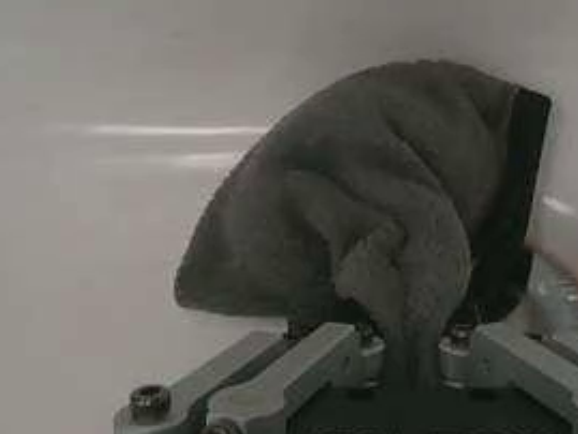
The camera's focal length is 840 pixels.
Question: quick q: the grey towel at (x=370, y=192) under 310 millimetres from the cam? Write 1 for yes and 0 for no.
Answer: 1

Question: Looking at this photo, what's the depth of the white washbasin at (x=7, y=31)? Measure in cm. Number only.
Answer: 24.1

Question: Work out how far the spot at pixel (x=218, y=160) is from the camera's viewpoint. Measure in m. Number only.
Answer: 0.249

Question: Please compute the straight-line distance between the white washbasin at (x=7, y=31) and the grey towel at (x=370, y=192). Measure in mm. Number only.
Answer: 118

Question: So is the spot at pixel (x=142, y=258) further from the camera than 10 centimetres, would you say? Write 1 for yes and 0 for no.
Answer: 1

